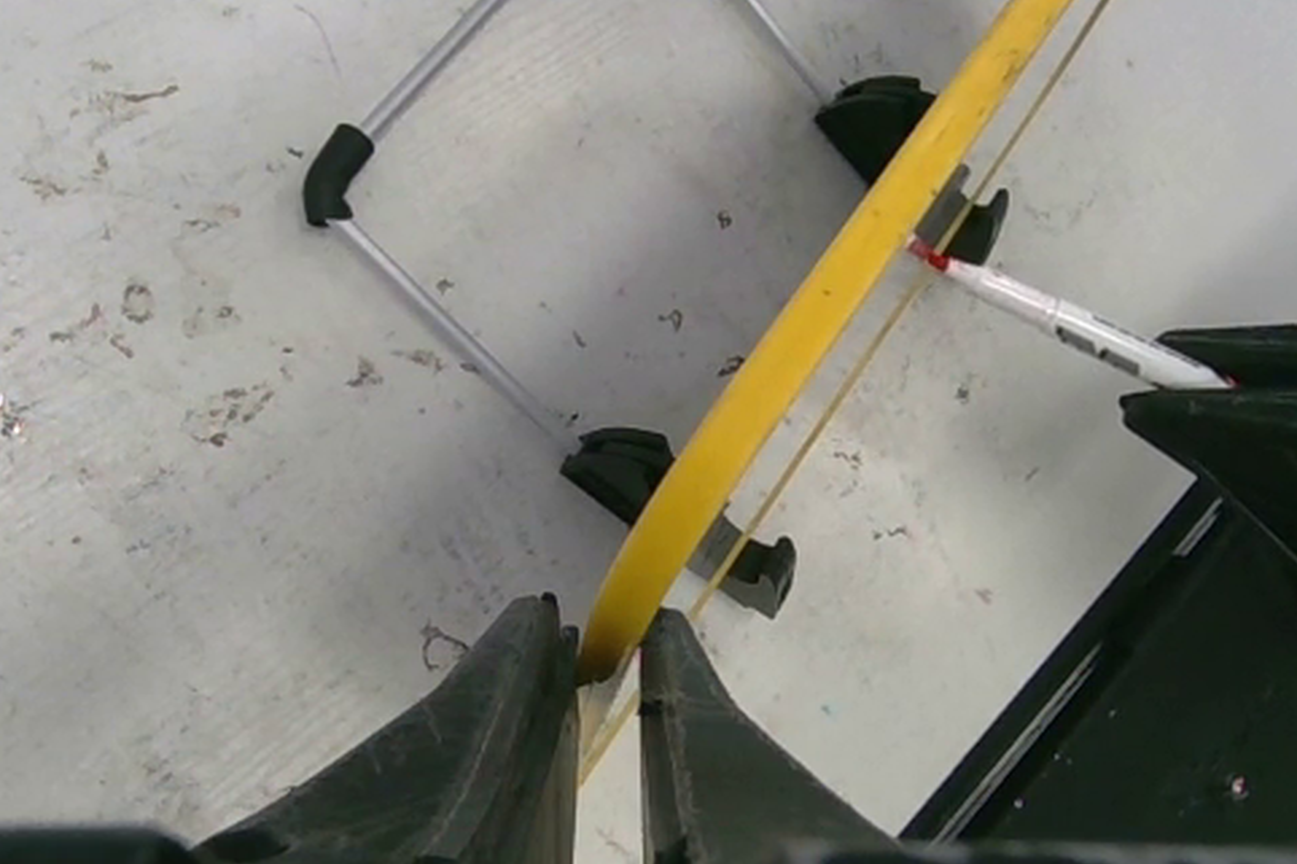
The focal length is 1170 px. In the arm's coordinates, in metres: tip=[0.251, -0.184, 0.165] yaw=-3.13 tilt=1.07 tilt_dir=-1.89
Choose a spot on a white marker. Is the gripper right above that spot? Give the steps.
White marker: pixel (1096, 335)
Where the gripper would land: (295, 615)
Error right in the image ≈ 0.178 m
Error up in the image ≈ 0.073 m
Image right, in the arm's axes = (cos(yaw), sin(yaw)) = (cos(-3.13), sin(-3.13)) = (-1.000, -0.012)
Image up, in the arm's axes = (-sin(yaw), cos(yaw)) = (0.012, -1.000)
Move = error right × image right + error up × image up = 0.178 × (-1.000, -0.012) + 0.073 × (0.012, -1.000) = (-0.177, -0.075) m
Target = tip + move = (0.251, -0.184) + (-0.177, -0.075) = (0.074, -0.259) m
Length of the move = √((-0.177)² + (-0.075)²) = 0.192 m
Lined up (within 0.02 m)? 0.192 ≥ 0.02, so no
